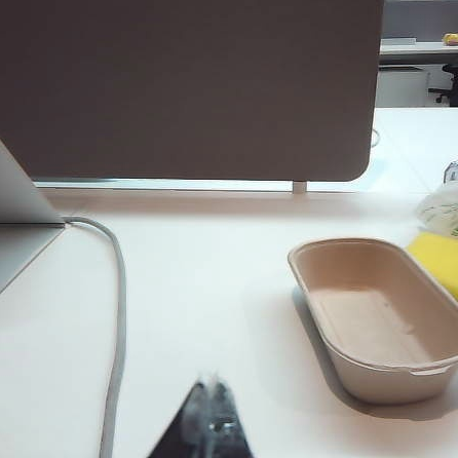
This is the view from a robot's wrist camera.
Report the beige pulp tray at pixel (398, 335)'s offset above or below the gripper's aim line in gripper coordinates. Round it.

down: 0.21 m

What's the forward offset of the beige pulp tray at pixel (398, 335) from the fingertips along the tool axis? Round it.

0.21 m

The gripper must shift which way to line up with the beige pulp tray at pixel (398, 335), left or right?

right

